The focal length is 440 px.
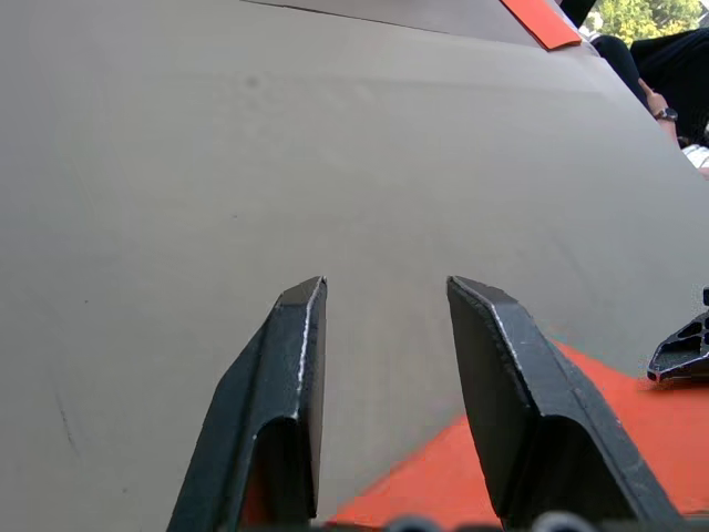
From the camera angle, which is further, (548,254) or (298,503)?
(548,254)

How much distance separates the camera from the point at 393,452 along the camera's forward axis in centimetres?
14.1

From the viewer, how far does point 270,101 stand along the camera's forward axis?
0.215m

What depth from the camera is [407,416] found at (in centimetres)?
15.2

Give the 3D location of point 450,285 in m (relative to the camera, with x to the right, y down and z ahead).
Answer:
(0.021, 0.005, 0.095)

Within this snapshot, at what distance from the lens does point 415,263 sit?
204 millimetres

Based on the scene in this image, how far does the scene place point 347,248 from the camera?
0.612ft

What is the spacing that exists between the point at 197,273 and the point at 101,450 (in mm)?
59

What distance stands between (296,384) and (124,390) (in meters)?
0.079

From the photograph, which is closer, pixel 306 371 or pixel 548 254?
pixel 306 371

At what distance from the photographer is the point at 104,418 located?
0.113 m

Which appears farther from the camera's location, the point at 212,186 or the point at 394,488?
the point at 212,186

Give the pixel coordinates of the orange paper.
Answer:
[663, 432]

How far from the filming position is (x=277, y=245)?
16.9 cm

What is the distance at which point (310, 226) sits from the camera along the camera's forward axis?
0.183 meters

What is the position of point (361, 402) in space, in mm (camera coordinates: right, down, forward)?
(3, 47, 148)

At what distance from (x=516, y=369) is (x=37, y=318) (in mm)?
123

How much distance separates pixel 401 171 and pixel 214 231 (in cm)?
11.6
